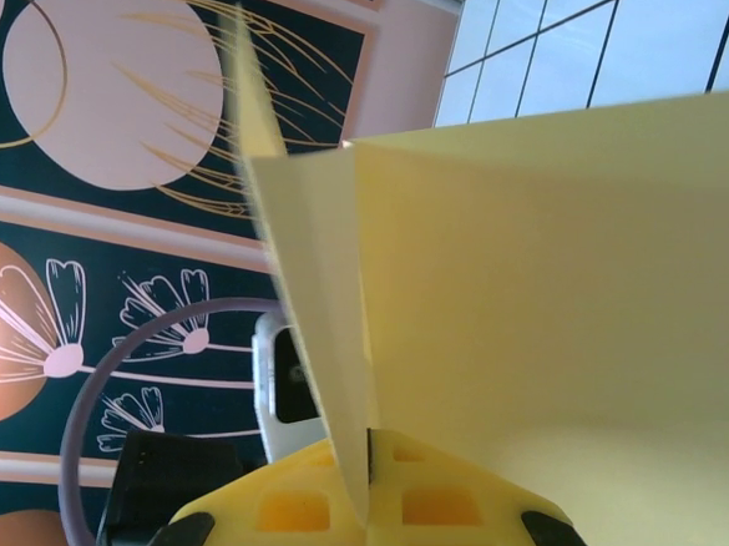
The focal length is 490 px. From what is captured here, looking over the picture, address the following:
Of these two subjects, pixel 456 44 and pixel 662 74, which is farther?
pixel 456 44

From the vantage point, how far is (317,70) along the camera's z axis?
0.661 m

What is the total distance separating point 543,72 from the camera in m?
0.440

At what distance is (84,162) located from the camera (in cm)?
61.1

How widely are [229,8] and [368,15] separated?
181mm

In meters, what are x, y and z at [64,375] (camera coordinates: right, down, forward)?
(-0.404, 0.138, 0.647)

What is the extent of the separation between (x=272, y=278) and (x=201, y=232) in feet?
0.376

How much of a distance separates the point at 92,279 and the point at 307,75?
1.286 feet

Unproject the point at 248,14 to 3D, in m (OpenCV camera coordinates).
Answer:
(-0.149, -0.331, 0.627)

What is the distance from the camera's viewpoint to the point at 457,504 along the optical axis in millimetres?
69

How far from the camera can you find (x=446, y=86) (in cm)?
64.3

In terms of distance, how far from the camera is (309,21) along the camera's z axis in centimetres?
64.7

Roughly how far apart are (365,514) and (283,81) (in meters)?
0.665

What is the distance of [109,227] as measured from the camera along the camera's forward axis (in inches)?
24.83

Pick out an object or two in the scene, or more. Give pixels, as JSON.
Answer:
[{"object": "paper", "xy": [555, 298]}]

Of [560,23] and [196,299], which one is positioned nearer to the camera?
[560,23]

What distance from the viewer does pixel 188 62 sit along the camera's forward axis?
2.037 ft

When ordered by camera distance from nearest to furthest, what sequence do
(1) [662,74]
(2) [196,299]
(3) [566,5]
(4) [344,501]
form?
1. (4) [344,501]
2. (1) [662,74]
3. (3) [566,5]
4. (2) [196,299]
